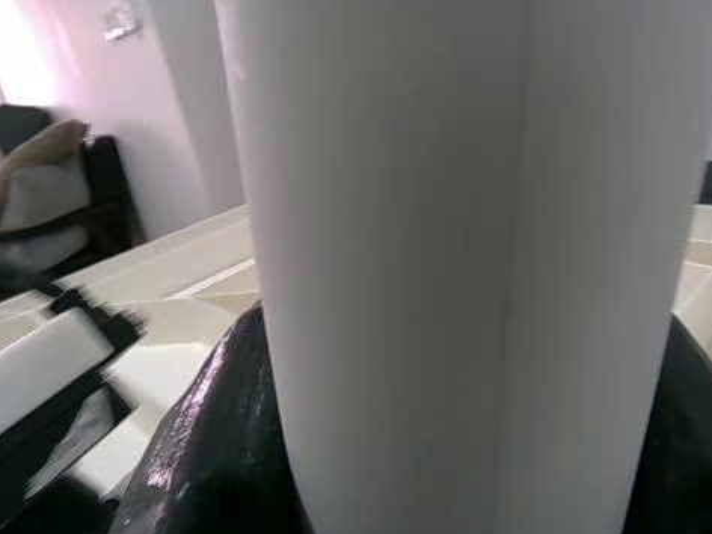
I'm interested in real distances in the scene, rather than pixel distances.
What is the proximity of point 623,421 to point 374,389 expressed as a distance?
0.02 metres

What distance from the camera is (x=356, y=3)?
4.8cm

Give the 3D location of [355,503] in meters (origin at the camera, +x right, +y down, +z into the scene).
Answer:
(0.000, 0.022, 0.056)

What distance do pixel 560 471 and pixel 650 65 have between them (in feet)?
0.12

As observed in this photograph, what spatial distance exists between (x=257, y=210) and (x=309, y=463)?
0.03 meters

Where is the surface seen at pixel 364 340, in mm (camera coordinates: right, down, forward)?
(1, 6, 53)

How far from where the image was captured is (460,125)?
5.1 cm

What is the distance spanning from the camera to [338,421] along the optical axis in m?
0.05

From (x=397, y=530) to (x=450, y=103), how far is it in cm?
3.8

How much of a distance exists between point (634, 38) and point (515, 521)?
0.04 metres

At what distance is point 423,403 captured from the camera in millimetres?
52

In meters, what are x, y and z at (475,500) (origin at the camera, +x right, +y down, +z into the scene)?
(0.011, 0.021, 0.054)

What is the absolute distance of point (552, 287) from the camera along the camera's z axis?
5.5cm

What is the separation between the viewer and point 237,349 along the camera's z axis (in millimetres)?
66

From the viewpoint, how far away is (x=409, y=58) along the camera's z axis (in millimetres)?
49

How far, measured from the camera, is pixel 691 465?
0.06 metres

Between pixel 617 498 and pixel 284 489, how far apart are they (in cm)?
3.2

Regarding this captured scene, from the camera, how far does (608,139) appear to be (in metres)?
0.05
